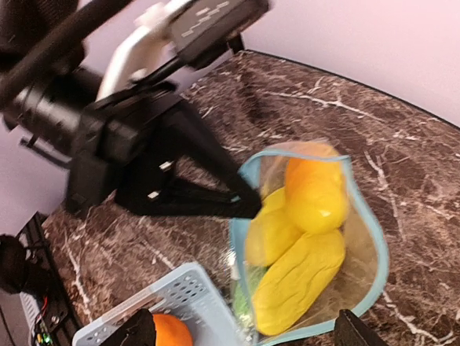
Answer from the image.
approach-axis distance from the fingertips to the light blue basket seen at 250,171 = 8.6 cm
approach-axis distance from the fingertips to the orange seen at 173,341 = 10.2 cm
planar fingertip move to the orange seen at 173,341 = 8.0 cm to the left, 18.1 cm down
Fingers up or down in cam image for the light blue basket seen at 250,171 = up
